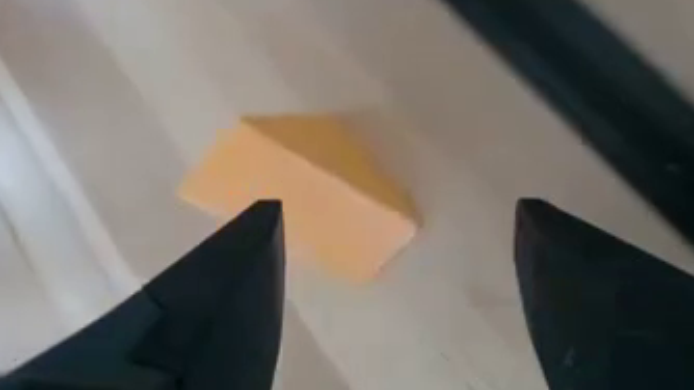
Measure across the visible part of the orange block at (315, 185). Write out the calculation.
Actual span ≈ 5.8 cm
Edges: (220, 139), (412, 233)
Span in pixels = √((412 − 220)² + (233 − 139)²) = 214 px
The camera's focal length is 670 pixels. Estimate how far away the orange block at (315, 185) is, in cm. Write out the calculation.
Depth = focal length × actual span ÷ span in pixels = 670 × 5.8 ÷ 214 = 18.2 cm
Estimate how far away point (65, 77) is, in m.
0.261
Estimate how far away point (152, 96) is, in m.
0.236
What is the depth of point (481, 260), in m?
0.173
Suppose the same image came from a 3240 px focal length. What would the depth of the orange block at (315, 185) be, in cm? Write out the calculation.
Depth = focal length × actual span ÷ span in pixels = 3240 × 5.8 ÷ 214 = 87.8 cm
